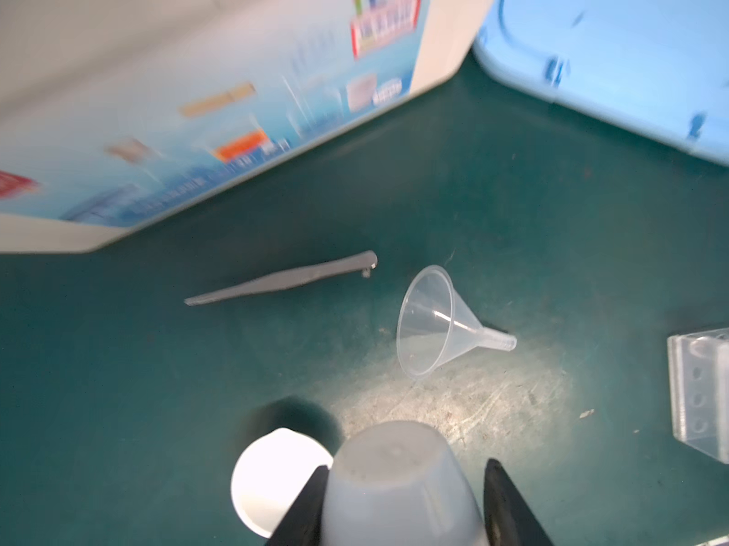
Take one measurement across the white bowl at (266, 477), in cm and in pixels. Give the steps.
Physical size ~ 6.3 cm
Opposite edges: (238, 515), (307, 435)
Size in the image = sqrt((307 - 238)**2 + (515 - 435)**2) = 106 px
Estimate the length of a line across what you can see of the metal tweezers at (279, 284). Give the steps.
Physical size ~ 12.5 cm
Opposite edges: (190, 305), (377, 262)
Size in the image = sqrt((377 - 190)**2 + (305 - 262)**2) = 192 px
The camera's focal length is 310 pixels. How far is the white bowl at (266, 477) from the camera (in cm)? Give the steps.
Distance = focal length * physical size / size in the image = 310 * 6.3 / 106 = 18.4 cm
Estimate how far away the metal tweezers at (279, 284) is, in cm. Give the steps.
Distance = focal length * physical size / size in the image = 310 * 12.5 / 192 = 20.2 cm
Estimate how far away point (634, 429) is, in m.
0.23
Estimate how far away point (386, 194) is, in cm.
20.5
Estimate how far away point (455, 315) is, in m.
0.21
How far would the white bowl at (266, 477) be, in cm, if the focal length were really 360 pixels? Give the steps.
Distance = focal length * physical size / size in the image = 360 * 6.3 / 106 = 21.4 cm
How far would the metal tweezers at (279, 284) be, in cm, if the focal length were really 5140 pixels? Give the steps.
Distance = focal length * physical size / size in the image = 5140 * 12.5 / 192 = 334.6 cm
